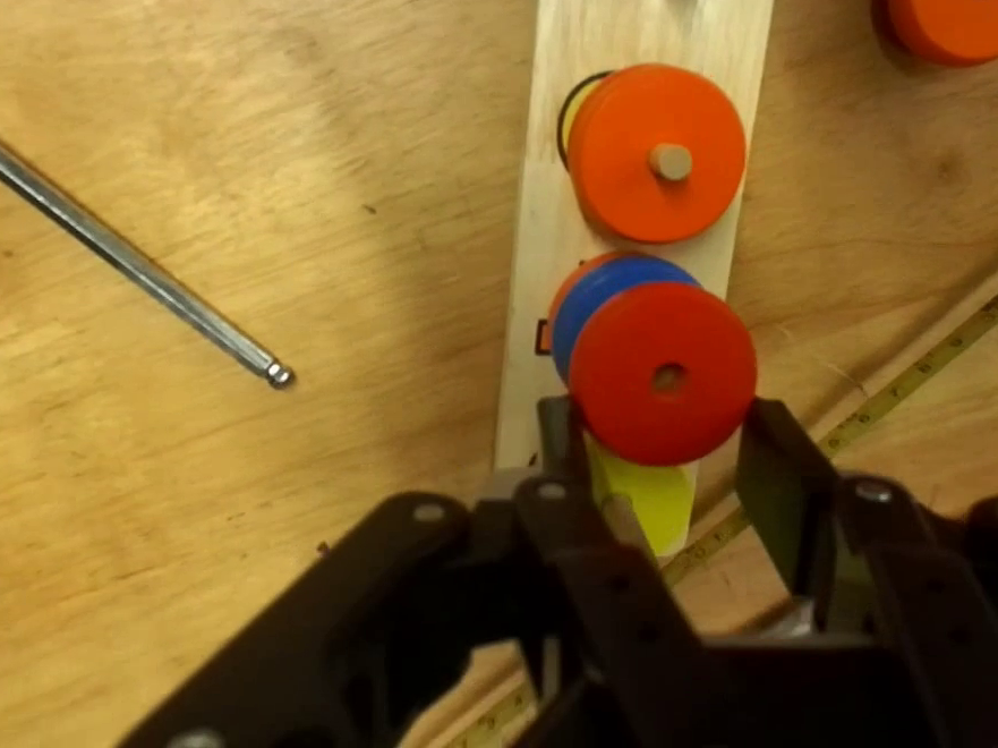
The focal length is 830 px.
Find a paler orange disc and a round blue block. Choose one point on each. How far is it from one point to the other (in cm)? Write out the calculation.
Paler orange disc: at (654, 109), depth ≈ 17.1 cm
Round blue block: at (608, 273), depth ≈ 17.9 cm
Offset in the image plane ≈ 3.4 cm
Depth offset = 17.9 − 17.1 = 0.8 cm
Straight-line distance = √(offset in the image plane² + depth offset²) = √(3.4² + 0.8²) = 3.5 cm
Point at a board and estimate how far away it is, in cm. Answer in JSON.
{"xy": [624, 18], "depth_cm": 18.5}
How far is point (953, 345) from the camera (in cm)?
21.9
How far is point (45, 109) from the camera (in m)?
0.202
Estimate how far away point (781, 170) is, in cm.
21.8
